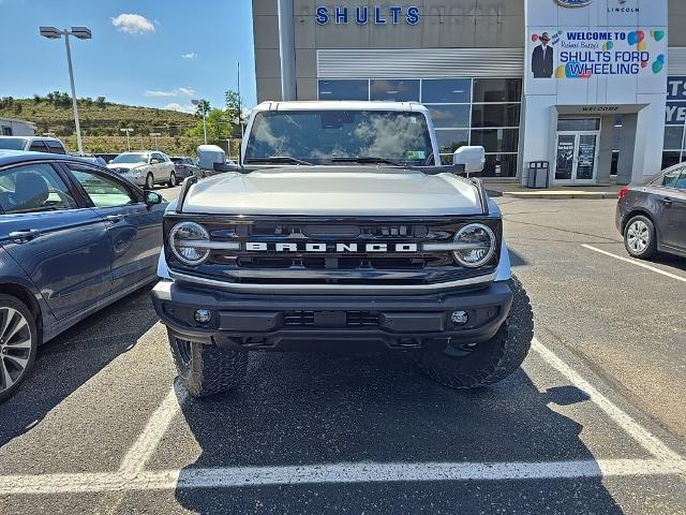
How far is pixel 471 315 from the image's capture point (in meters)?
2.54

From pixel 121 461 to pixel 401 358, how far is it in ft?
7.08

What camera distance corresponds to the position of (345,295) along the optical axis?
8.25ft

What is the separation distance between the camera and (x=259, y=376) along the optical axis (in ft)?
12.2

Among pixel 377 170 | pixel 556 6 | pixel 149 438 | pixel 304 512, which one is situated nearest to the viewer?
pixel 304 512

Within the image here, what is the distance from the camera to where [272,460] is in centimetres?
269

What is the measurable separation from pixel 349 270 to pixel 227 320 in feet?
2.22

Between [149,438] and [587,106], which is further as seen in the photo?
[587,106]

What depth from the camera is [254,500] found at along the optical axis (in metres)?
2.38

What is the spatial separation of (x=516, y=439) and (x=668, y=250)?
216 inches

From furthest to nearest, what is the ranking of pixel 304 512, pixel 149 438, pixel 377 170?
1. pixel 377 170
2. pixel 149 438
3. pixel 304 512

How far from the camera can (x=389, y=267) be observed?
2592 mm

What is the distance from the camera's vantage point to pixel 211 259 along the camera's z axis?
2607 mm

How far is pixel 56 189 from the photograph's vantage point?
411 cm

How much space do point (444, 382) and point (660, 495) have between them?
1.39m

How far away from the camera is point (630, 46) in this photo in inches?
760

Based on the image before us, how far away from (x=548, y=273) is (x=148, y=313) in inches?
205

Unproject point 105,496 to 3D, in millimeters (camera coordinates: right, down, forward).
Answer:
(-1183, 1188, 2404)

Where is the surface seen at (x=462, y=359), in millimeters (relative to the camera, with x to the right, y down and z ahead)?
(817, 700, 3301)

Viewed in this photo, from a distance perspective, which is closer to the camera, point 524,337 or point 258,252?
point 258,252

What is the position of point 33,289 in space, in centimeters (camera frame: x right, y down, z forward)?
(-225, 23, 351)

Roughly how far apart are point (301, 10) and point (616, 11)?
1260cm

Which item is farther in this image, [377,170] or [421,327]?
[377,170]
